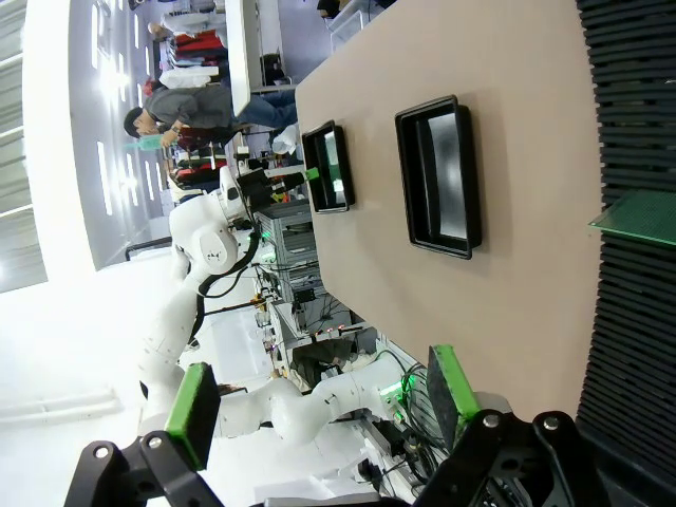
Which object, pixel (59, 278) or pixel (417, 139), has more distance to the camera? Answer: pixel (59, 278)
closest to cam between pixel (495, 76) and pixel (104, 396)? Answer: pixel (495, 76)
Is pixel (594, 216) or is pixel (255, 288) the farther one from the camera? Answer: pixel (255, 288)
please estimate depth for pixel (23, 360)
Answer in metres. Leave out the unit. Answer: 3.19
